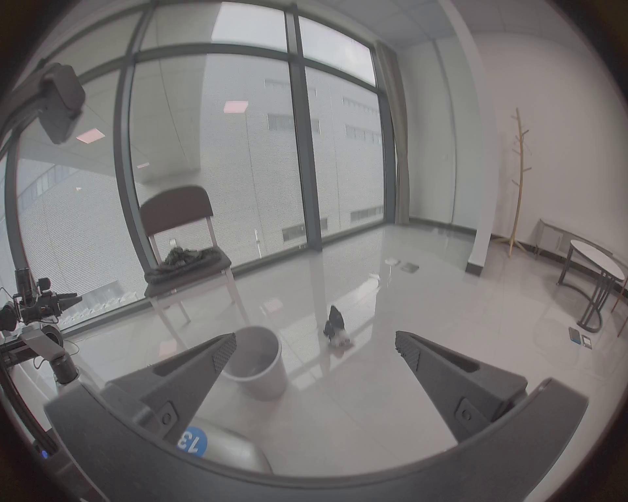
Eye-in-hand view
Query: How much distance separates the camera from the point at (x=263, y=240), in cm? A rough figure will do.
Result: 157 cm or so.
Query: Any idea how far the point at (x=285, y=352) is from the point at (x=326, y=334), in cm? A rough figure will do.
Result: Around 21 cm.
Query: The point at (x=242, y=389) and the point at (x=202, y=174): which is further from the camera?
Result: That would be the point at (x=202, y=174).
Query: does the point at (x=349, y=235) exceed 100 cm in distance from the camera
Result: yep
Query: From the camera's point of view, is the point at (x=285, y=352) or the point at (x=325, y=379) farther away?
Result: The point at (x=285, y=352) is the more distant one.
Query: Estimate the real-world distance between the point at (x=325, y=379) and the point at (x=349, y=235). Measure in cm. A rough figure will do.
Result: It's about 177 cm.
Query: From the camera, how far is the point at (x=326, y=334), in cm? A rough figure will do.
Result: Approximately 73 cm.
